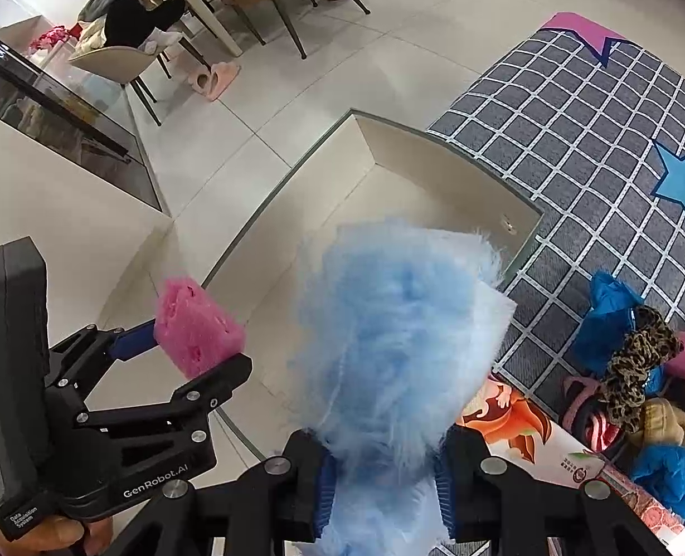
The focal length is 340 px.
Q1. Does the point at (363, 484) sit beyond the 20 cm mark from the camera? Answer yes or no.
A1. No

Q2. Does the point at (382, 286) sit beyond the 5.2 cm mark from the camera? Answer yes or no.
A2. Yes

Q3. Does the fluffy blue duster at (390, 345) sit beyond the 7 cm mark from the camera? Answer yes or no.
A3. Yes

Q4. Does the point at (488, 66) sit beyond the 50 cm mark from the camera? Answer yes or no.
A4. Yes

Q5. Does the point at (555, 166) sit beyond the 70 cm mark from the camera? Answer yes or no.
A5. No

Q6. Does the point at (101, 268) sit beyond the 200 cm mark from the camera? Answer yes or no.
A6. No

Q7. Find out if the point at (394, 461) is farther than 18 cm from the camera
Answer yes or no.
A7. No

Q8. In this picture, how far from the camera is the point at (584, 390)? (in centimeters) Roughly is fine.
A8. 22 cm

